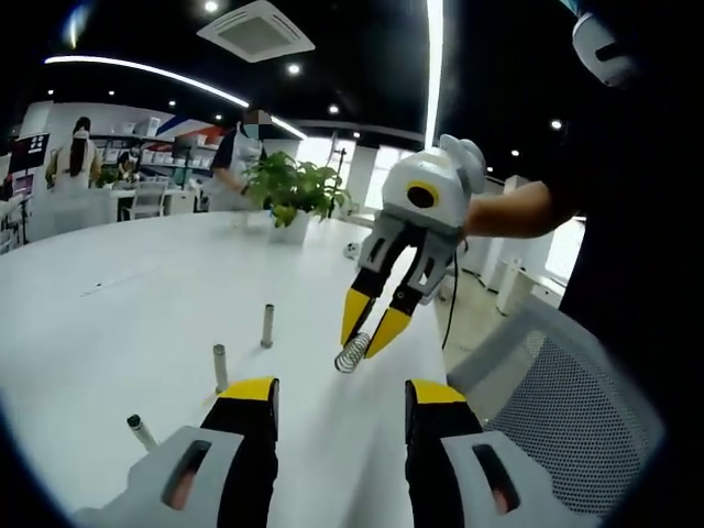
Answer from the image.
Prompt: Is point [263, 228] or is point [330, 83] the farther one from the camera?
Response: Point [330, 83].

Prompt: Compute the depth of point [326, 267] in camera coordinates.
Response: Approximately 25.0 inches.

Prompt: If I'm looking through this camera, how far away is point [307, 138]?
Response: Approximately 188.1 inches.

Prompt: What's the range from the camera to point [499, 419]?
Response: Approximately 7.6 inches.

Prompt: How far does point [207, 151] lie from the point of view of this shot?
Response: Approximately 140.6 inches.

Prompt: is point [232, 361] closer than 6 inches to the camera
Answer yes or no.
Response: No.

